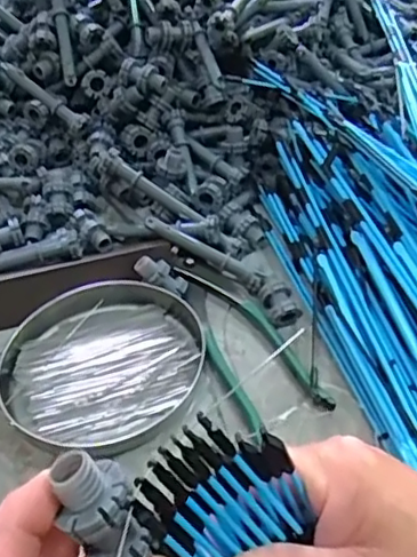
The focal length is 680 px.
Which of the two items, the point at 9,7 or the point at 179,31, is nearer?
the point at 179,31

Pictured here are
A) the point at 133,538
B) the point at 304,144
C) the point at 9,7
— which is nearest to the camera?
the point at 133,538

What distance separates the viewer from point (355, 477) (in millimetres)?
234

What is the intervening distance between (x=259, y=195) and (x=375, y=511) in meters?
0.357

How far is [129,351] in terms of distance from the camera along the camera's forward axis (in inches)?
18.83

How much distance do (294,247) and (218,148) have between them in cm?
11.7

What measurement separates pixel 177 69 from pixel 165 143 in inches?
3.59

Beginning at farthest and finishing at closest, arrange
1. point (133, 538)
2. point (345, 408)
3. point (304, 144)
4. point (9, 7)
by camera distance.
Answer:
point (9, 7) → point (304, 144) → point (345, 408) → point (133, 538)

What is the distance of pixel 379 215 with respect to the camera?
490 millimetres

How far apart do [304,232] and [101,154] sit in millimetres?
174

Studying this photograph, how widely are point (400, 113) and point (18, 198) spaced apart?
0.313 m

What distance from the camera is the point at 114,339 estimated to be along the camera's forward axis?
1.596 feet

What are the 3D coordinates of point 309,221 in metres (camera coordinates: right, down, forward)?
(0.076, -0.044, 0.523)

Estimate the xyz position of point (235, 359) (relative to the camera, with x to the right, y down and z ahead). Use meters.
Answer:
(0.019, 0.056, 0.483)

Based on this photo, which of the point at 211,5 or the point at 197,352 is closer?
the point at 197,352

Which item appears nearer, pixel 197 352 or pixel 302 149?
pixel 197 352

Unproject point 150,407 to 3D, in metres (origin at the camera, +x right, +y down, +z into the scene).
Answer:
(-0.039, 0.085, 0.458)

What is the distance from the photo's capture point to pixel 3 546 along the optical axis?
0.615ft

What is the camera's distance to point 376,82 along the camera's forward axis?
60.1 cm

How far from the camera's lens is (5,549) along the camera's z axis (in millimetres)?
187

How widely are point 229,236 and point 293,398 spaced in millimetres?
139

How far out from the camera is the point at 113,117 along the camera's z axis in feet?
1.858

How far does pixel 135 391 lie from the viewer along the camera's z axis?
0.458 m
